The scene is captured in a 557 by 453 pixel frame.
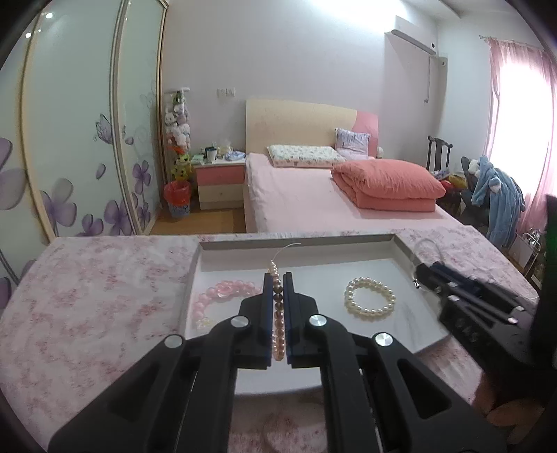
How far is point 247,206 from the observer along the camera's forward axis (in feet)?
4.991

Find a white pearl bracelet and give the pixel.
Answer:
(370, 301)

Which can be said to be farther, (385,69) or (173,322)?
(385,69)

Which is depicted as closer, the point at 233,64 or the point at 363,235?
the point at 363,235

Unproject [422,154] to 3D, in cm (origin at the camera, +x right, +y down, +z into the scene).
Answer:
(206.3, -104.3, 241.5)

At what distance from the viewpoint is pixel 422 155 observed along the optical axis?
7.976 feet

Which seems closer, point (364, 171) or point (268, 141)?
point (364, 171)

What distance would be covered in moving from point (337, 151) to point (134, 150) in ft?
6.090

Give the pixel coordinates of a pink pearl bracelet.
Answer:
(279, 314)

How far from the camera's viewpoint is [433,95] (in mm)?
1970

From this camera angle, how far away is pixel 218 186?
186.5 cm

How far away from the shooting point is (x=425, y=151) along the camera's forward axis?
240.4 centimetres

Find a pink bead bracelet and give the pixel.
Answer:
(226, 294)

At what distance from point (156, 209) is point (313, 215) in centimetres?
151.7

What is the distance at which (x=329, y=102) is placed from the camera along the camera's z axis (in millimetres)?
1942

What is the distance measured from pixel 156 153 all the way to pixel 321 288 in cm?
208.0

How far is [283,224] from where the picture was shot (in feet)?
3.287

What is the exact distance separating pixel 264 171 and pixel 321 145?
34.14 inches

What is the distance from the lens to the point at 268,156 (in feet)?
6.449

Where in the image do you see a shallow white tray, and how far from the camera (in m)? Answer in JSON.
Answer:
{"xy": [400, 254], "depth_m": 0.317}

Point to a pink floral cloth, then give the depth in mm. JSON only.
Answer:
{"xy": [104, 289], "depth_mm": 226}

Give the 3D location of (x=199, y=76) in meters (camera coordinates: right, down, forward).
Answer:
(-0.760, -1.461, 1.587)
